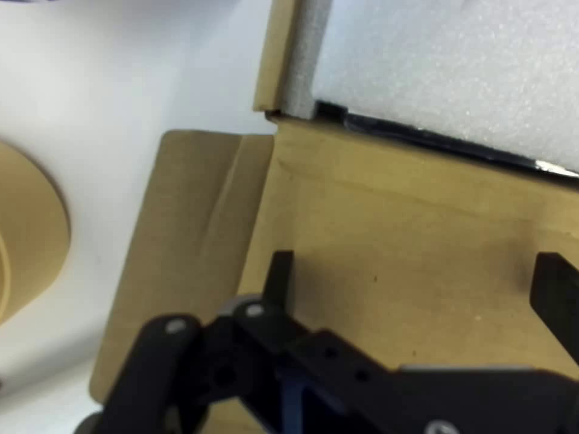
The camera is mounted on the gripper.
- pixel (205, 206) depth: 164 mm
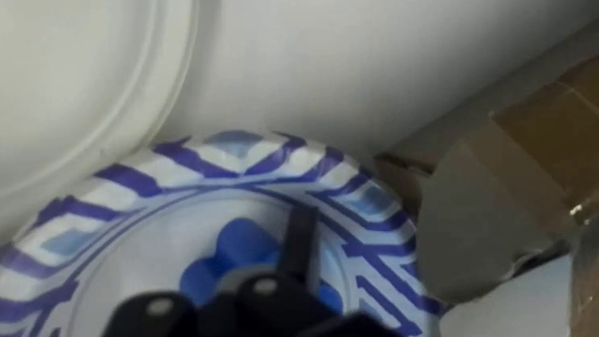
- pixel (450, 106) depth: 248 mm
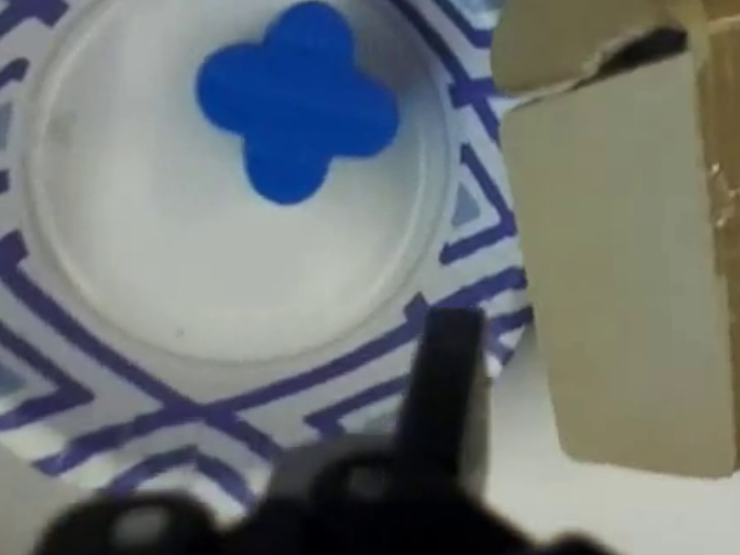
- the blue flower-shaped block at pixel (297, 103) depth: 283 mm
